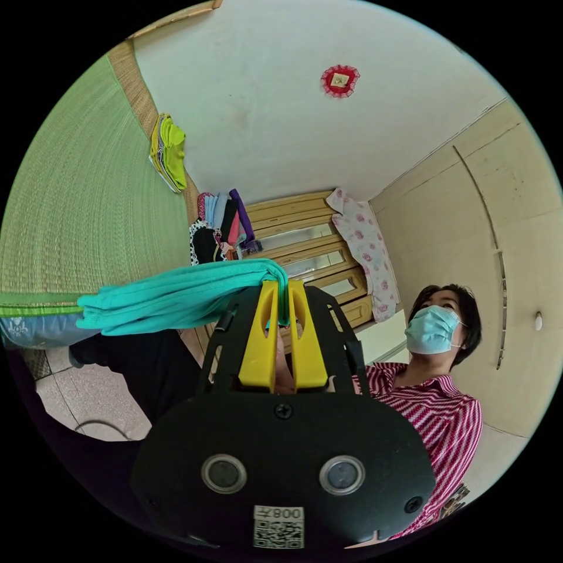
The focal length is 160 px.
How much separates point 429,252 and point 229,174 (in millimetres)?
2564

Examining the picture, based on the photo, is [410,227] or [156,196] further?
[410,227]

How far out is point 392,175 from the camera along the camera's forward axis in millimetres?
1707

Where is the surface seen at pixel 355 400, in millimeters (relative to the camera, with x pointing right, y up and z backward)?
(26, -41, -48)

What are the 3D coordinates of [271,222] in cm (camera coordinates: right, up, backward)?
(-13.3, 68.7, -168.5)

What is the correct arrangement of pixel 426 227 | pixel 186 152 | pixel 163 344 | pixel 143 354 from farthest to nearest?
1. pixel 426 227
2. pixel 186 152
3. pixel 163 344
4. pixel 143 354

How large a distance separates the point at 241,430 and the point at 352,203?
229.1 cm

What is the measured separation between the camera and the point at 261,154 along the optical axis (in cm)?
102.6

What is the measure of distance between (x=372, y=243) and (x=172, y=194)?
2.029m

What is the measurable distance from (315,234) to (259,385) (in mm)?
1883

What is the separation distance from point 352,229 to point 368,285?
0.687 m

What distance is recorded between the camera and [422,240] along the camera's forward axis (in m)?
1.777

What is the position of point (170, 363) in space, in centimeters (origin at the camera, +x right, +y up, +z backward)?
(-27.1, -18.3, -31.4)

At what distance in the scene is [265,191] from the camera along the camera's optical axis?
1576 mm

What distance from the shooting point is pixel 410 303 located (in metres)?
2.225

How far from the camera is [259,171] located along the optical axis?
1227mm

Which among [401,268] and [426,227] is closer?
[426,227]

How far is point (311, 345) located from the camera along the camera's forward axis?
0.076 m

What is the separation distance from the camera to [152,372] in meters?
0.257

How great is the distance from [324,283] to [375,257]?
2.345ft

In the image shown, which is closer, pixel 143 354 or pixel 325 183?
pixel 143 354

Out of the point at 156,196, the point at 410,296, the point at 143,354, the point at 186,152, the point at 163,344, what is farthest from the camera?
the point at 410,296

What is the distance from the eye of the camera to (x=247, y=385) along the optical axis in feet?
0.201
